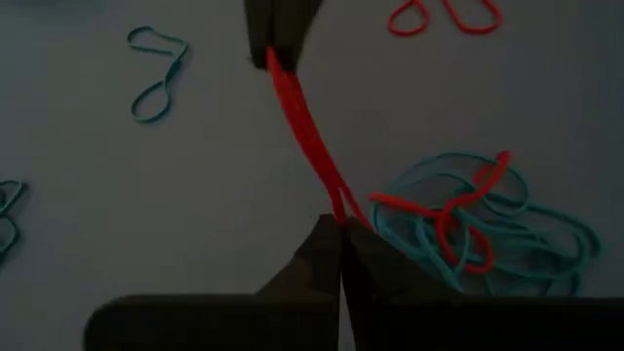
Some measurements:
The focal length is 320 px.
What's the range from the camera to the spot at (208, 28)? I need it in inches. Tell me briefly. Close to 11.2 inches.
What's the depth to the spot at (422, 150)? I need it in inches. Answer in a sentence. The camera is 7.5 inches from the spot at (422, 150).
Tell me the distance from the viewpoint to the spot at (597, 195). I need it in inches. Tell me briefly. 6.3 inches.
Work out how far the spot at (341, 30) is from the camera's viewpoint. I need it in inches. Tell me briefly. 9.9 inches or so.
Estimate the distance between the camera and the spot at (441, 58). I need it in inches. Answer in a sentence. That's 8.7 inches.
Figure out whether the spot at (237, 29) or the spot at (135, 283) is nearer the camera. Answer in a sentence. The spot at (135, 283) is closer.
